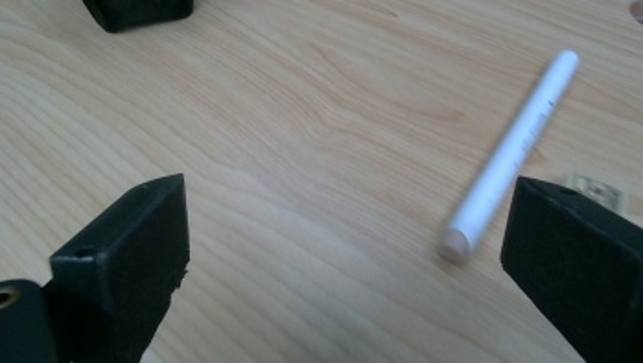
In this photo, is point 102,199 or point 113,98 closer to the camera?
point 102,199

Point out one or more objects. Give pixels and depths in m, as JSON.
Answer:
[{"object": "white pen", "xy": [511, 153], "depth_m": 0.176}]

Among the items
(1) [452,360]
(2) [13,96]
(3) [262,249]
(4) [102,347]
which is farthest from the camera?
(2) [13,96]

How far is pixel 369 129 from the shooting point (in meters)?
0.198

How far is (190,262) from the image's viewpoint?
0.155 metres

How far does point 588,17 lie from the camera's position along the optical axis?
261mm

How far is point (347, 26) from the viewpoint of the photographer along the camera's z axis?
0.251 m

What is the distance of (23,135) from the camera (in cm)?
19.3

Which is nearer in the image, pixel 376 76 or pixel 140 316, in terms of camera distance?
pixel 140 316

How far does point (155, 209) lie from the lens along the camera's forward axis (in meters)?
0.077

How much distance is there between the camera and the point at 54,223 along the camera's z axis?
163 mm

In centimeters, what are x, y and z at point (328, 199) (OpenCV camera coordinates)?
(0.3, 0.8, 17.3)

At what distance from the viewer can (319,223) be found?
6.54 inches

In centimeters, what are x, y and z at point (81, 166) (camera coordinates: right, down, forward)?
(-11.2, -0.7, 18.1)

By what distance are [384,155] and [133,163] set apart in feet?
0.384

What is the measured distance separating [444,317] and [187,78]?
0.176m

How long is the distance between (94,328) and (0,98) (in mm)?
211

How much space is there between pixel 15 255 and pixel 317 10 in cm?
21.4
